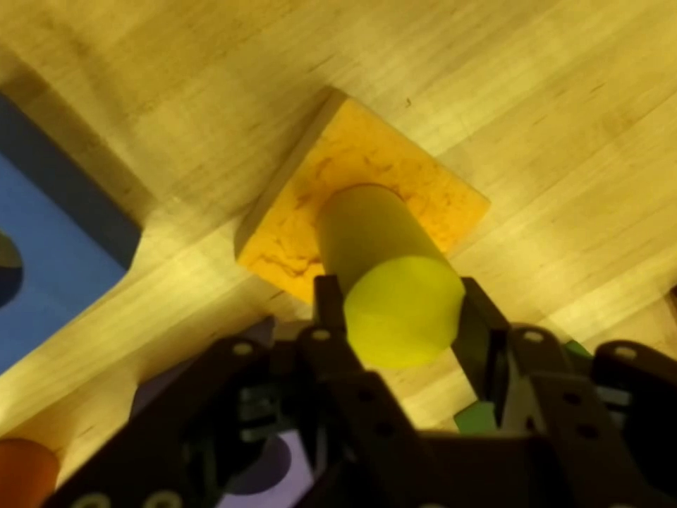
**Question:** Distance of the yellow block at 403,310 from camera < 25 centimetres?
**Answer:** Yes

**Question:** The spot at 252,436 or the spot at 251,210: which one is farther away from the camera?
**Answer:** The spot at 251,210

**Question:** depth from camera for the square block at 415,184
Round it.
**Answer:** 20 centimetres

**Question:** Please estimate how far the spot at 252,436 lies from the yellow block at 403,310. Round it.
**Answer:** 6 centimetres

**Question:** depth check: the spot at 575,92 vs the spot at 20,235, which is farther
**Answer:** The spot at 575,92

